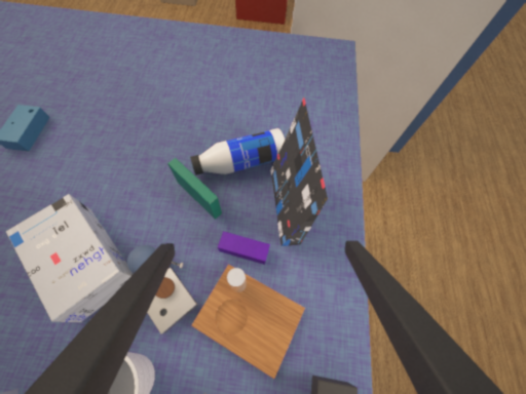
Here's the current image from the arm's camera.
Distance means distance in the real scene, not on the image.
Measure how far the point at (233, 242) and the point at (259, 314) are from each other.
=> 97mm.
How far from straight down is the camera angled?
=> 26°.
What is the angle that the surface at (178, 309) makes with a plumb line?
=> 89°.
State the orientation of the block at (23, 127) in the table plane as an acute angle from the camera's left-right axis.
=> 84°.
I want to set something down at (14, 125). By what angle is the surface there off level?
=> 0°.
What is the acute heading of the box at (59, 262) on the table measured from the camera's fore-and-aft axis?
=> 46°.
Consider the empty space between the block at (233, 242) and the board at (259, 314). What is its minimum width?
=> 14mm.
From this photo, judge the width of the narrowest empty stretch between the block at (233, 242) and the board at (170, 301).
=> 63mm.
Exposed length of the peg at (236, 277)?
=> 59mm.
